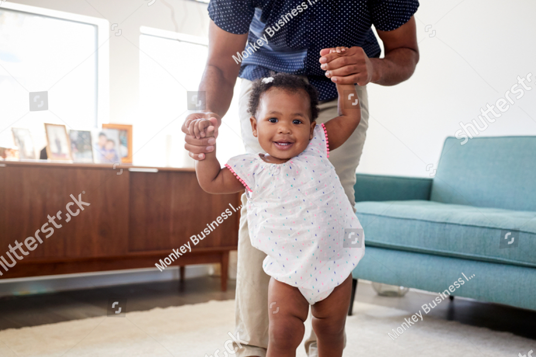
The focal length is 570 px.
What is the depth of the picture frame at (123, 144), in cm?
285.9
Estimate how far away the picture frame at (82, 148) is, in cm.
268.0
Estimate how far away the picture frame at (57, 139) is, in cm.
259.0
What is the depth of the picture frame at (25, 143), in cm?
250.4
